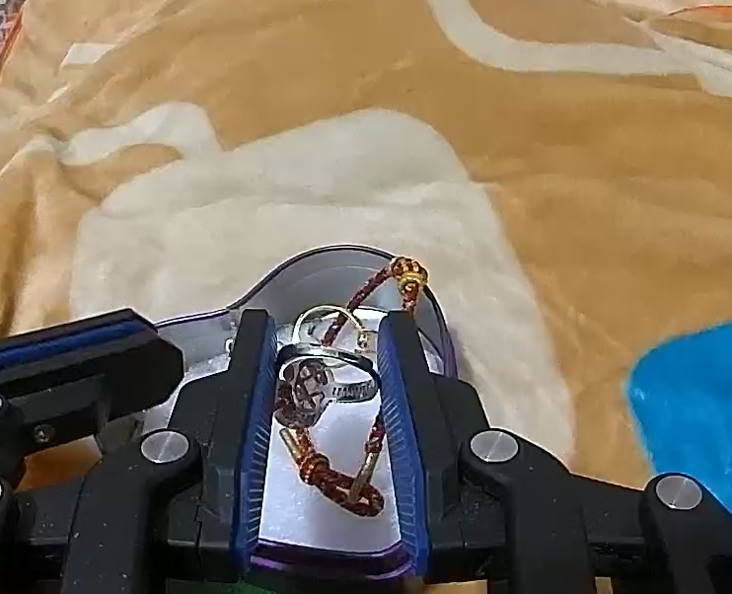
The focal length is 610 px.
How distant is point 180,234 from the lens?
23.3 centimetres

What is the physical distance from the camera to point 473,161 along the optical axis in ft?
0.733

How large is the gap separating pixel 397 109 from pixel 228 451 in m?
0.184

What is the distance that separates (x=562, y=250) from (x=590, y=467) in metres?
0.073

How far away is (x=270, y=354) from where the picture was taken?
0.109 m

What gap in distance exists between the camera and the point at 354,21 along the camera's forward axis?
25.8cm

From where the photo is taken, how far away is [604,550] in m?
0.072

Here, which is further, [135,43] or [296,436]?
[135,43]

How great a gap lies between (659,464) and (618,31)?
20.3 centimetres

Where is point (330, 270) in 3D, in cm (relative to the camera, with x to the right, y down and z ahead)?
(-1.0, -0.8, 18.1)

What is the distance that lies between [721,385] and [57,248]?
0.824 feet

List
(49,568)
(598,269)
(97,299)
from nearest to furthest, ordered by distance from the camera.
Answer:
(49,568) < (598,269) < (97,299)

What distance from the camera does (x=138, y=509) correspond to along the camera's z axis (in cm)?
6.9

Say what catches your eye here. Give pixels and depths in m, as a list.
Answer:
- bed [533, 139]: 0.222 m

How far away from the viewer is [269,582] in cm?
14.1

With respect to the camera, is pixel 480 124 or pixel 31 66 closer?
pixel 480 124

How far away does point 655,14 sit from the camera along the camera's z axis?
0.329 meters

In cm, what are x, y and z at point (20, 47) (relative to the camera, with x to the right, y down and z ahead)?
(-33.0, -22.6, 47.7)
